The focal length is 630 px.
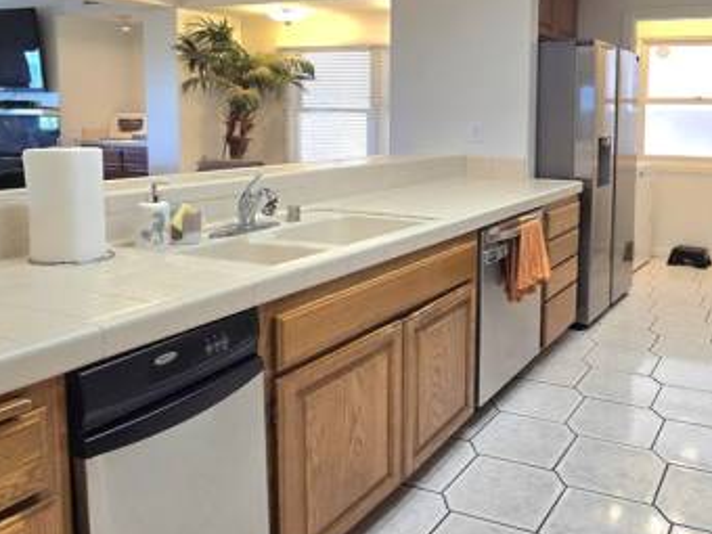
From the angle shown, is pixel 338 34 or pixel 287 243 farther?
pixel 338 34

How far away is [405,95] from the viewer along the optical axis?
383 cm

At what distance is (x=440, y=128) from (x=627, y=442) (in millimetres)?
2136

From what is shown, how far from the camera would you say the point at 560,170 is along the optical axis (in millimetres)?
3395

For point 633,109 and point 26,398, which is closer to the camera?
point 26,398

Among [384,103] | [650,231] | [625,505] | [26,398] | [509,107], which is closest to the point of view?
[26,398]

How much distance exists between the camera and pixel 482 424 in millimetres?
2644

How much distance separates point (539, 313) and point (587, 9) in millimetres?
2446

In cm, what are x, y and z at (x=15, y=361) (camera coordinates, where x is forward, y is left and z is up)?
(115, 49, -13)

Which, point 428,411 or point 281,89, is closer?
point 428,411

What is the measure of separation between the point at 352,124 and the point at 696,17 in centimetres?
380

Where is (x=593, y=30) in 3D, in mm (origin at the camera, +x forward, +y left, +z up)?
(4088, -1696, 1697)

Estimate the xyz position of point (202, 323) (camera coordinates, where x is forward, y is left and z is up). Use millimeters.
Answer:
(1426, 284, -101)

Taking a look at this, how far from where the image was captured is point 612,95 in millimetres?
3478

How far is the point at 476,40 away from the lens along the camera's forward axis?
11.4 ft

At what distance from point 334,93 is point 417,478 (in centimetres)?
516

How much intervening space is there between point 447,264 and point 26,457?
133cm

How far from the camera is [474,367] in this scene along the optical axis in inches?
98.6

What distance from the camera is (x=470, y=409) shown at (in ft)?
8.23

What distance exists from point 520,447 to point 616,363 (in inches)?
37.3

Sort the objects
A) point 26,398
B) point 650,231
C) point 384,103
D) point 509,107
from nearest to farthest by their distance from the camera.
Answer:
1. point 26,398
2. point 509,107
3. point 650,231
4. point 384,103

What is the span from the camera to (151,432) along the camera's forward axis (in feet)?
4.45

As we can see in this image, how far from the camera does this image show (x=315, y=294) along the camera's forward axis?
5.61 feet
